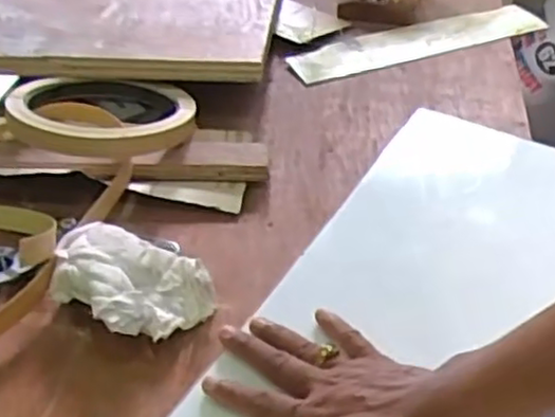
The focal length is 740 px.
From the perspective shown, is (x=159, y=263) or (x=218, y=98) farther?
(x=218, y=98)

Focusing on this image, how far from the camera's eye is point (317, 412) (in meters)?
0.48

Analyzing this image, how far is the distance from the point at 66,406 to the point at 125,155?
0.26 m

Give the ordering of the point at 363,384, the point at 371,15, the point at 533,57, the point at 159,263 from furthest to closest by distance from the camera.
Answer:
the point at 533,57, the point at 371,15, the point at 159,263, the point at 363,384

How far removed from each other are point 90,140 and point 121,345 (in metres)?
0.21

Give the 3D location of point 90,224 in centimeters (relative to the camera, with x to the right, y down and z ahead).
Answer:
(-15.9, 1.4, 63.5)

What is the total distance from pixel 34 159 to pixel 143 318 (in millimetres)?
265

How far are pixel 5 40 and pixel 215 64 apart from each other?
0.26 meters

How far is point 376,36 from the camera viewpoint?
100.3 centimetres

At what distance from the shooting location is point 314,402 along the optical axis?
0.49m

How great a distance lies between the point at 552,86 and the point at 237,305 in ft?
3.11

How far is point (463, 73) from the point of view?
3.064ft

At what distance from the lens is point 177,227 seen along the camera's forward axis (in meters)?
0.70

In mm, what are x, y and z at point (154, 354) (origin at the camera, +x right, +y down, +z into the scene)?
(-95, 112, 578)

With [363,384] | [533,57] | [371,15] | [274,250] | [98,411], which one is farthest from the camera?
[533,57]

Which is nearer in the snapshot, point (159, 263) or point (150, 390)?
point (150, 390)

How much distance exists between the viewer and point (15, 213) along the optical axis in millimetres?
690

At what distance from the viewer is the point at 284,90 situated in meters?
0.90

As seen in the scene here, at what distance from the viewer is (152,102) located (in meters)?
0.84

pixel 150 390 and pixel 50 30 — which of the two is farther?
pixel 50 30

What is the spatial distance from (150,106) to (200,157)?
13.7 centimetres

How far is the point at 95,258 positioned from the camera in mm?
592

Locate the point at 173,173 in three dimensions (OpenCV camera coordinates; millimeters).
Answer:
(-102, -35, 730)
